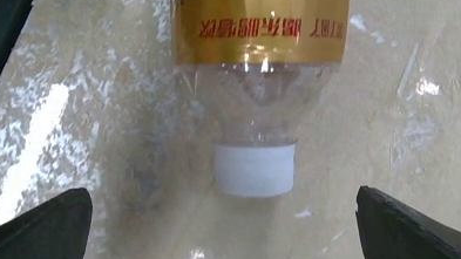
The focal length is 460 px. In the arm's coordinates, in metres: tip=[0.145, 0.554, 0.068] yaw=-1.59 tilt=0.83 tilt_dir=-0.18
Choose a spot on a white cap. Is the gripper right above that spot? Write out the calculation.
White cap: at (248, 170)
Where the gripper would land: (213, 175)
Gap right in the picture ≈ 0.011 m
Gap up in the picture ≈ 0.002 m
Picture right, in the arm's axes = (cos(yaw), sin(yaw)) = (cos(-1.59), sin(-1.59)) = (-0.019, -1.000)
Picture up, in the arm's axes = (-sin(yaw), cos(yaw)) = (1.000, -0.019)
Move = gap right × picture right + gap up × picture up = 0.011 × (-0.019, -1.000) + 0.002 × (1.000, -0.019) = (0.002, -0.011) m
Goal = tip + move = (0.145, 0.554) + (0.002, -0.011) = (0.147, 0.543) m
Distance to move = √(0.002² + (-0.011)²) = 0.011 m
Lined up (within 0.02 m)? 0.011 < 0.02, so yes
